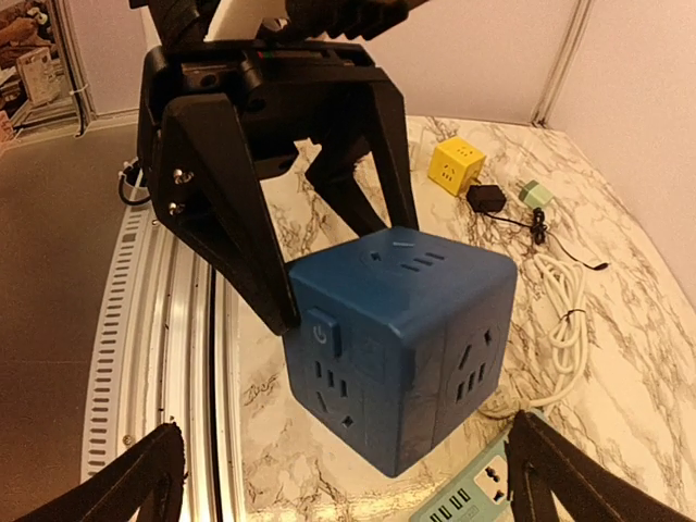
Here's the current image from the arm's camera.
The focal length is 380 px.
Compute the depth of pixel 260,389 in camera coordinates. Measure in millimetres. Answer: 331
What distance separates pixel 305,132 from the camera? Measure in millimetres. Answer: 165
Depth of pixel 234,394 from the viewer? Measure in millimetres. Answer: 325
